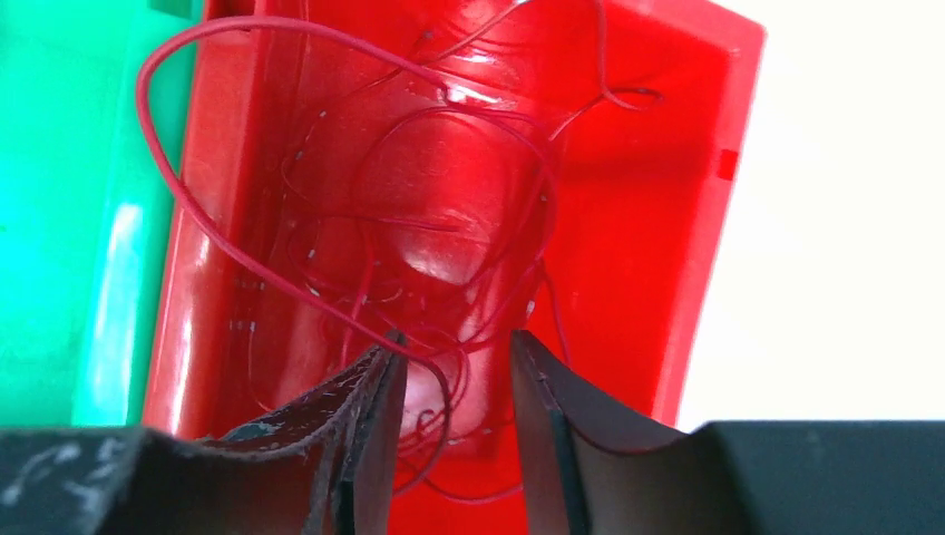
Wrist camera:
The camera is separated from the teal plastic tub seen at (84,192) by 143 mm.
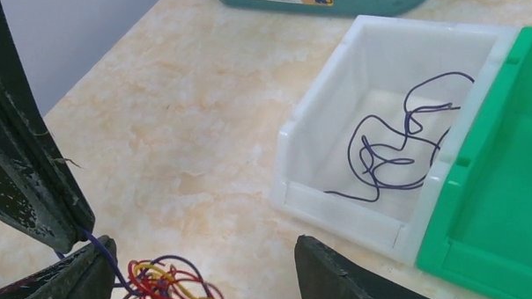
The camera is separated from the white bin seen at (395,51) by 330 mm.
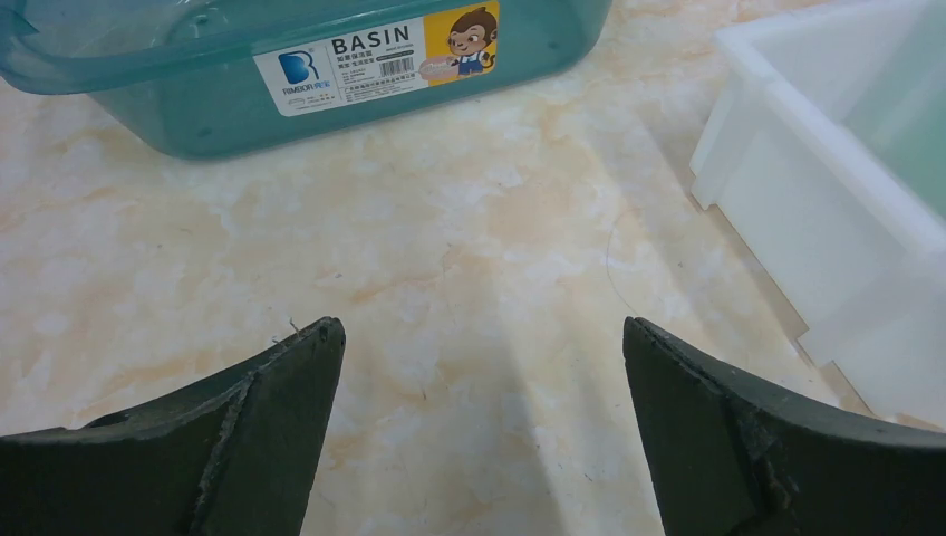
The camera is separated from the white bin seen at (836,86) by 245 mm.
